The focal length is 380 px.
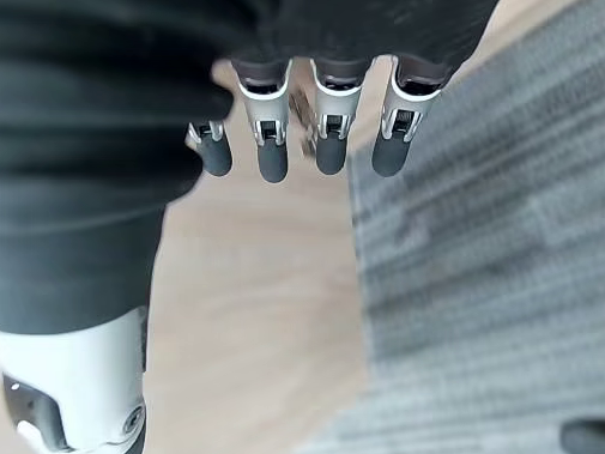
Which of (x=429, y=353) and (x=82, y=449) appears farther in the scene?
(x=429, y=353)

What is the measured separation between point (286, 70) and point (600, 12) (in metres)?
0.604

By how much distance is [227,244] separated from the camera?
1.251 feet

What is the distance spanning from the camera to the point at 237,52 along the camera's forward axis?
0.059 meters

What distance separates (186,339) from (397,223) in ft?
1.474

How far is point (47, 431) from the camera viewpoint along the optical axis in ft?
0.193

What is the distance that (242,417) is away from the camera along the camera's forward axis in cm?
36.7

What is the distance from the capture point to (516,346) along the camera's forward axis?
578mm

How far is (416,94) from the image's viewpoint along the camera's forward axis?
0.468ft

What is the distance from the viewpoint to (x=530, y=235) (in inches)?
22.58

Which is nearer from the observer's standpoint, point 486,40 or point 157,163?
point 157,163

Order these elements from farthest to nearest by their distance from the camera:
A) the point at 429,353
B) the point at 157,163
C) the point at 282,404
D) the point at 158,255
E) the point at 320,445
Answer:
the point at 320,445 → the point at 429,353 → the point at 282,404 → the point at 158,255 → the point at 157,163

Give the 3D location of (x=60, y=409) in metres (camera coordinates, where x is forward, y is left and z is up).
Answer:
(0.058, 0.041, -0.031)

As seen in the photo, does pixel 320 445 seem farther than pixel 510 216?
Yes

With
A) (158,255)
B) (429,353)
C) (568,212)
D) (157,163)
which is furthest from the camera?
(429,353)

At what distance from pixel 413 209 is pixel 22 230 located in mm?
650

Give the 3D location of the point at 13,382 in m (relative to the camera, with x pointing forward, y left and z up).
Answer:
(0.054, 0.046, -0.025)

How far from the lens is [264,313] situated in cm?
41.9

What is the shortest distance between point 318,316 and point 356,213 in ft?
0.796

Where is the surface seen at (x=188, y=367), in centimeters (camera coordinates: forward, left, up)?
(31.8, 10.1, -12.5)

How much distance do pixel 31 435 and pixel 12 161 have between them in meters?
0.051

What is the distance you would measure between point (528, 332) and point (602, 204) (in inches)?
7.67

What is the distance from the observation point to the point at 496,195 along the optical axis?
595 mm
